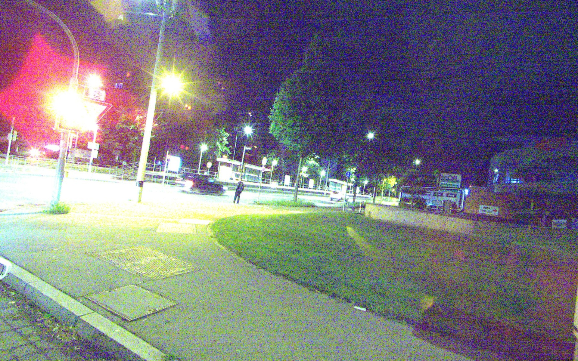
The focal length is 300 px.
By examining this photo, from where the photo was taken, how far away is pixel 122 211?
980 centimetres

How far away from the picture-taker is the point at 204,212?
12.2m

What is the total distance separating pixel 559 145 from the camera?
132ft

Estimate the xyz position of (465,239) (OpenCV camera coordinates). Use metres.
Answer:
(3.84, 1.06, 6.50)

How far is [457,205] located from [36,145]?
63616 millimetres

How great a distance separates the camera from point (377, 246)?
5.96m

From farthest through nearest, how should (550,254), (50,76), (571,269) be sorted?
(50,76)
(550,254)
(571,269)

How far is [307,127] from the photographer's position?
24520 mm

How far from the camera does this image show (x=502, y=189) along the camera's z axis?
48.8m

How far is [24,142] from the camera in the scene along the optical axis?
45.4 meters

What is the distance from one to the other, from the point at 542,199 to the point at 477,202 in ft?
172

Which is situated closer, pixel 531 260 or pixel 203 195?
pixel 531 260

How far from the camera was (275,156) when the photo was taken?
73.6m

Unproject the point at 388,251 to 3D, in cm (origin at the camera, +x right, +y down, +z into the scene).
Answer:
(190, 117, 575)

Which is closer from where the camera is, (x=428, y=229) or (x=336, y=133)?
(x=428, y=229)

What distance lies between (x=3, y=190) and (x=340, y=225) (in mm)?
13855

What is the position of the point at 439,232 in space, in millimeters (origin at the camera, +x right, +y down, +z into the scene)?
(3413, 957, 6793)

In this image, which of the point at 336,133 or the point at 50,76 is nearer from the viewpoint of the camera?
the point at 336,133

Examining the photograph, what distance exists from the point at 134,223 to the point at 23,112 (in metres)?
48.0

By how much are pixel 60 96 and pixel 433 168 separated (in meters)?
72.3

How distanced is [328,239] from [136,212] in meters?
6.89

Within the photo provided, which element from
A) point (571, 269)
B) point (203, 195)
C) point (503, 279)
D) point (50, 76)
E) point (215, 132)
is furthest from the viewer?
point (215, 132)

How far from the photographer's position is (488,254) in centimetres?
571
